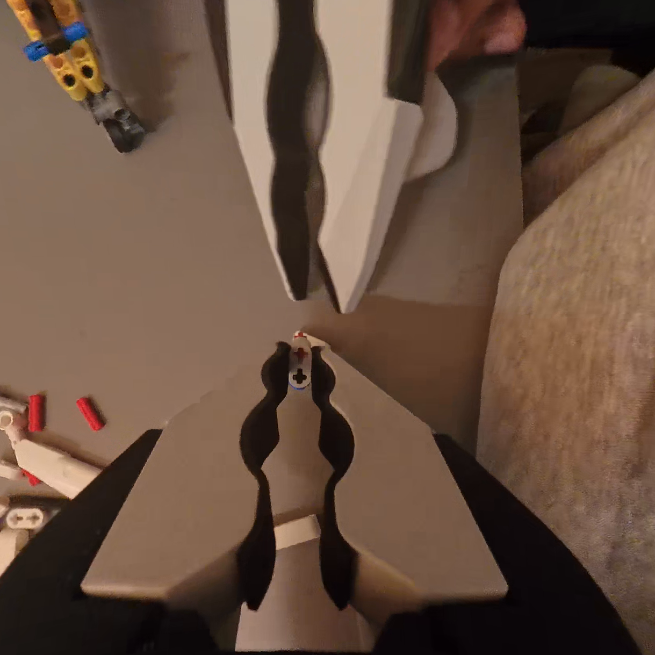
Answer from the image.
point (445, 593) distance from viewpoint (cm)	6.0
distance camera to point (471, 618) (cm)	5.7
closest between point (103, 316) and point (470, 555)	point (470, 555)
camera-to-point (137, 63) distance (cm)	23.1
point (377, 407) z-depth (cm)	10.2
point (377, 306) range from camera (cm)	18.4
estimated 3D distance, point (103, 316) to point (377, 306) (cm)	11.9
